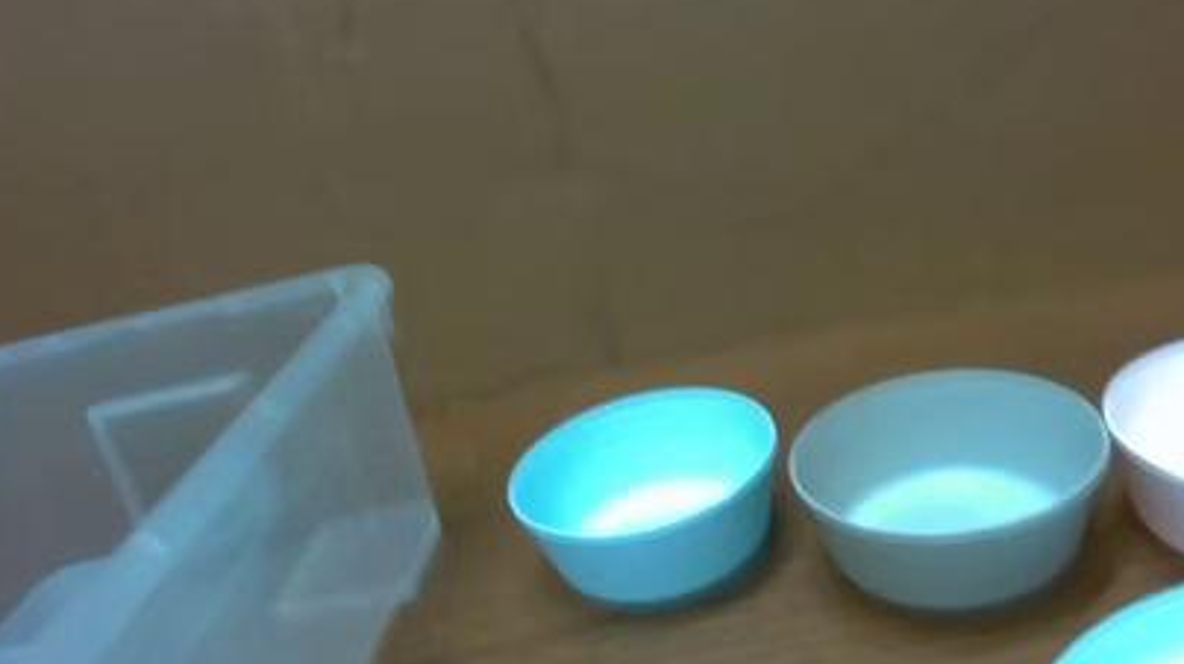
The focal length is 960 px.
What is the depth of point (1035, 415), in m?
0.40
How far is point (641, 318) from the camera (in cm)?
61.9
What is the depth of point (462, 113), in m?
0.56
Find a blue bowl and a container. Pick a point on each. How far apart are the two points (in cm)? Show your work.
Blue bowl: at (639, 492), depth ≈ 46.8 cm
Container: at (947, 465), depth ≈ 42.6 cm
Offset across the image ≈ 14.0 cm
Depth offset = 46.8 - 42.6 = 4.2 cm
Total distance = √(offset across the image² + depth offset²) = √(14.0² + 4.2²) = 14.6 cm
